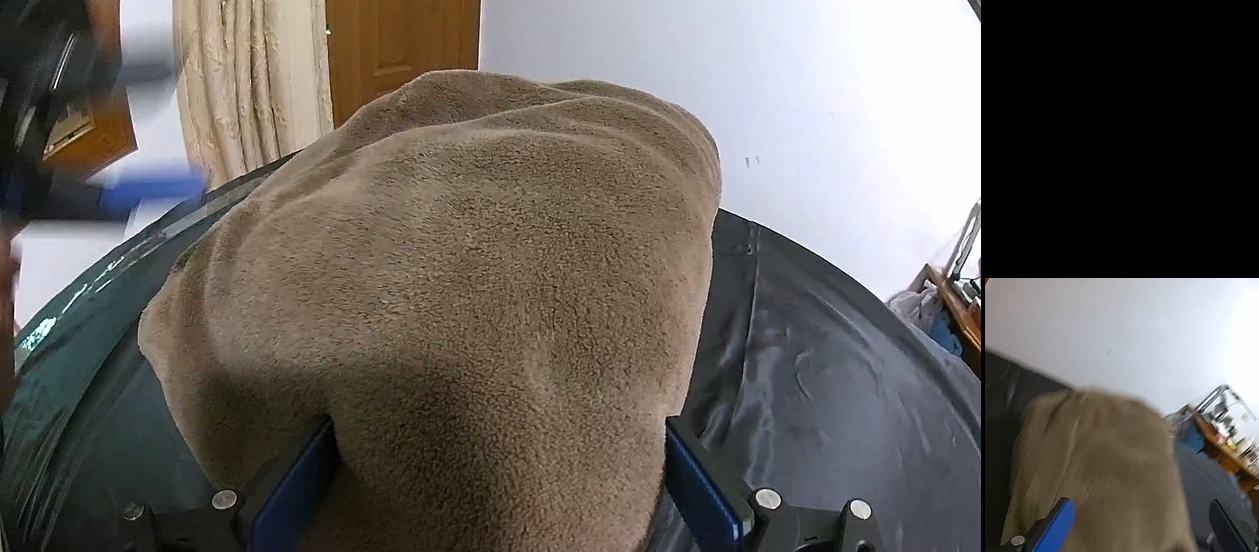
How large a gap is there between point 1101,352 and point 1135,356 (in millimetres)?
292

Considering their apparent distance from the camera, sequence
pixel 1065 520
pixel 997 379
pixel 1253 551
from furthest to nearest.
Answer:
1. pixel 997 379
2. pixel 1065 520
3. pixel 1253 551

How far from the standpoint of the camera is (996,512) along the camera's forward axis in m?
0.173

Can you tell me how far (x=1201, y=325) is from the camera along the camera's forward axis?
59.93 inches

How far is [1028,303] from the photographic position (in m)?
1.292

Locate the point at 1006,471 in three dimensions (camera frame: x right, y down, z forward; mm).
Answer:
(-159, 69, 224)

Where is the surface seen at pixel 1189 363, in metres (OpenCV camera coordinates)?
(0.623, -0.501, 1.737)

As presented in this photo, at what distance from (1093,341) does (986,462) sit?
151.8 centimetres

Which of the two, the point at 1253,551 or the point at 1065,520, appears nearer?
the point at 1253,551

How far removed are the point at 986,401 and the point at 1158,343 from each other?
1.564 meters

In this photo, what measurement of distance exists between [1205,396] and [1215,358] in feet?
1.458

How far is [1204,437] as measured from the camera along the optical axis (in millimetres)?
1732

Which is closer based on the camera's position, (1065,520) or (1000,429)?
(1065,520)

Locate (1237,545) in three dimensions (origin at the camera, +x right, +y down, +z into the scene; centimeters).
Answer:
(5.0, 5.6, 5.9)

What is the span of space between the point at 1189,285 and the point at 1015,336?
151.8 cm

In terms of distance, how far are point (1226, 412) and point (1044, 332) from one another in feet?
6.447

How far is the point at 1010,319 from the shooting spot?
4.359ft

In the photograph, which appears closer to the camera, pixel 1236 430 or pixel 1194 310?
pixel 1194 310

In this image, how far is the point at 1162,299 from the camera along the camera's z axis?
1393 mm

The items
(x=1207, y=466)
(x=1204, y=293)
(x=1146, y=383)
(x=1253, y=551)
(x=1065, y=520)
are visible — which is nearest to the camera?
(x=1253, y=551)

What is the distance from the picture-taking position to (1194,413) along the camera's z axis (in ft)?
6.250

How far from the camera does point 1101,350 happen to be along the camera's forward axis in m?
1.618

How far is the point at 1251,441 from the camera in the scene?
2.229 metres
